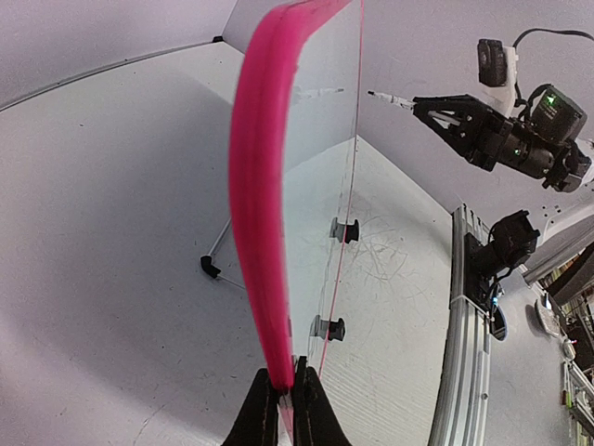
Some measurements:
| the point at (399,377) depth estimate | 0.346 m |
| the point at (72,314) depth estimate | 0.225 m |
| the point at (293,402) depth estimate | 0.074 m |
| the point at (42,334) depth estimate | 0.200 m |
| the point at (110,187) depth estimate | 0.320 m |
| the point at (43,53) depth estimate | 0.317 m |
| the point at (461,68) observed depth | 0.541 m |
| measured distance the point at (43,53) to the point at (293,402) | 0.517 m |
